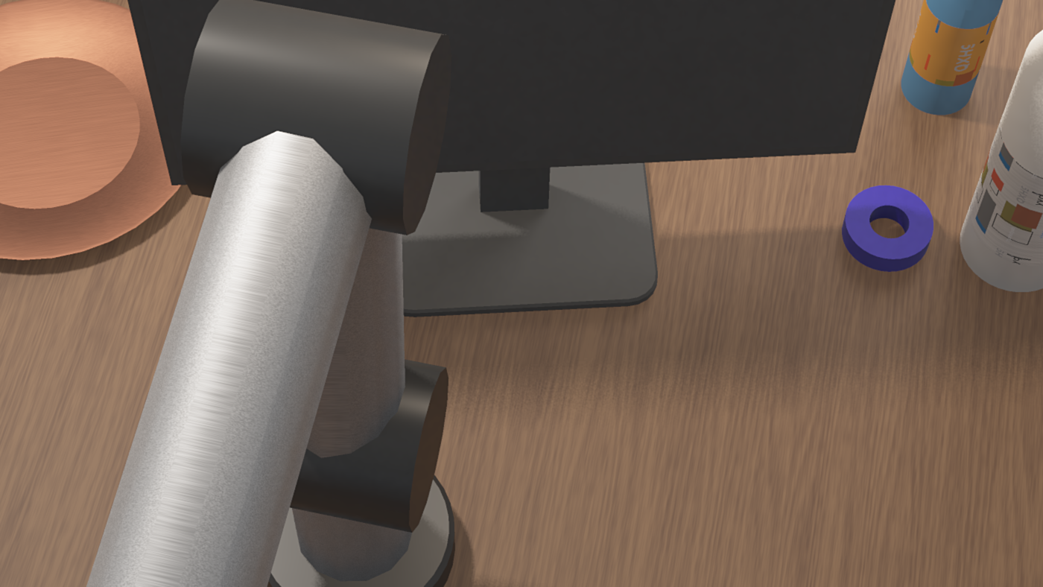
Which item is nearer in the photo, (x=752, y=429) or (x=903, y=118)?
(x=752, y=429)

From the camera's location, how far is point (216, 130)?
1048 millimetres

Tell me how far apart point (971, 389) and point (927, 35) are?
29.1 centimetres

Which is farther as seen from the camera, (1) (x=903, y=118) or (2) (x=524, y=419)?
(1) (x=903, y=118)

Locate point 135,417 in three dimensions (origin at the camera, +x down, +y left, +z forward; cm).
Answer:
(9.5, 29.4, 155.4)

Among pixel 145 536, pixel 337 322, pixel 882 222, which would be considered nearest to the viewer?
pixel 145 536

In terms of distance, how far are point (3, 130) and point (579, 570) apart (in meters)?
0.612

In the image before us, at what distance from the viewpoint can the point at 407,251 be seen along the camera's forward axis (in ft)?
5.325

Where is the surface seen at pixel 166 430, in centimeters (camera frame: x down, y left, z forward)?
(6.6, 17.2, 98.4)

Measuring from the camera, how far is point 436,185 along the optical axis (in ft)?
5.434

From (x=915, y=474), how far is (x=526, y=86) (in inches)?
16.34

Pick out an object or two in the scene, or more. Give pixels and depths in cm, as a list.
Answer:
- monitor (579, 113): 152.0 cm

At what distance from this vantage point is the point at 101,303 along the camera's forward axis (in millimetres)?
1606

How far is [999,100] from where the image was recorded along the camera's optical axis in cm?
172.0

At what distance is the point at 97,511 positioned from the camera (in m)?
1.513

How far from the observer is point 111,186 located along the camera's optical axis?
5.436 ft

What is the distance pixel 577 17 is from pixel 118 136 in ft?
1.507

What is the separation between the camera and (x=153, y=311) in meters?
1.603
